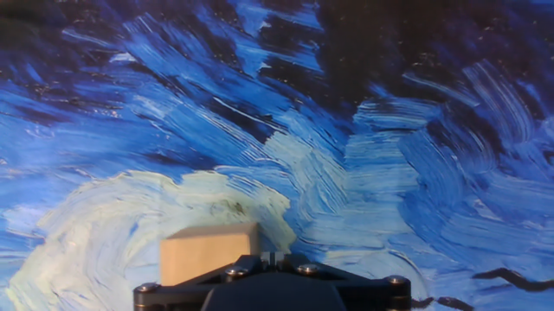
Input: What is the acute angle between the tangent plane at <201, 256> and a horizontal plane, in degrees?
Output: 1 degree.
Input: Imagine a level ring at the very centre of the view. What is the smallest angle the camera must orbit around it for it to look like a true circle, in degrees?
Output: 3 degrees.
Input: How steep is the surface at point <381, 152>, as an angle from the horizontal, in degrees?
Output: 0 degrees.
